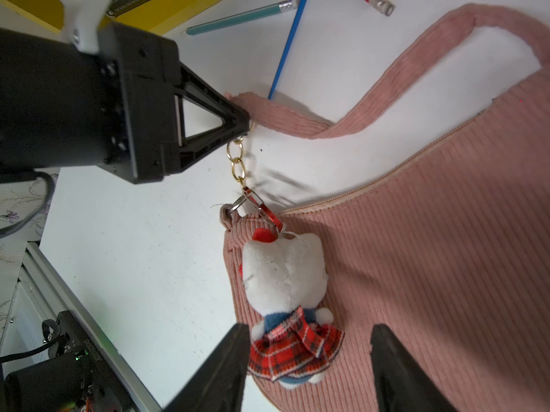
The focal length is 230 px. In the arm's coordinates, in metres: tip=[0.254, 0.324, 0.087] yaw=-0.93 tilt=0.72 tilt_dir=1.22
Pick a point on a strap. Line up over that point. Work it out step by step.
Strap: at (441, 37)
Where the gripper would land: (351, 296)
Offset right in the image ≈ 0.062 m
Offset up in the image ≈ 0.162 m
Image right, in the arm's axes = (cos(yaw), sin(yaw)) = (cos(-0.93), sin(-0.93)) = (0.598, -0.802)
Image up, in the arm's axes = (-sin(yaw), cos(yaw)) = (0.802, 0.598)
Move = offset right × image right + offset up × image up = 0.062 × (0.598, -0.802) + 0.162 × (0.802, 0.598) = (0.167, 0.047) m
New position = tip + move = (0.254, 0.324) + (0.167, 0.047) = (0.421, 0.371) m
Distance to move = √(0.167² + 0.047²) = 0.173 m
Lined up before moving (within 0.02 m)? 0.173 ≥ 0.02, so no
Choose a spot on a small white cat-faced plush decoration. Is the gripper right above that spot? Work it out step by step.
Small white cat-faced plush decoration: at (297, 341)
Where the gripper would land: (351, 296)
Offset right in the image ≈ -0.021 m
Offset up in the image ≈ -0.016 m
Image right, in the arm's axes = (cos(yaw), sin(yaw)) = (cos(-0.93), sin(-0.93)) = (0.598, -0.802)
Image up, in the arm's axes = (-sin(yaw), cos(yaw)) = (0.802, 0.598)
Move = offset right × image right + offset up × image up = -0.021 × (0.598, -0.802) + (-0.016) × (0.802, 0.598) = (-0.025, 0.007) m
New position = tip + move = (0.254, 0.324) + (-0.025, 0.007) = (0.229, 0.331) m
Distance to move = √((-0.025)² + 0.007²) = 0.026 m
Lined up (within 0.02 m)? 0.026 ≥ 0.02, so no
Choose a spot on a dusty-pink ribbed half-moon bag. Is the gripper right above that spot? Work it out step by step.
Dusty-pink ribbed half-moon bag: at (478, 252)
Where the gripper would land: (351, 296)
Offset right in the image ≈ 0.073 m
Offset up in the image ≈ 0.031 m
Image right, in the arm's axes = (cos(yaw), sin(yaw)) = (cos(-0.93), sin(-0.93)) = (0.598, -0.802)
Image up, in the arm's axes = (-sin(yaw), cos(yaw)) = (0.802, 0.598)
Move = offset right × image right + offset up × image up = 0.073 × (0.598, -0.802) + 0.031 × (0.802, 0.598) = (0.069, -0.040) m
New position = tip + move = (0.254, 0.324) + (0.069, -0.040) = (0.323, 0.284) m
Distance to move = √(0.069² + (-0.040)²) = 0.080 m
Lined up (within 0.02 m)? 0.080 ≥ 0.02, so no
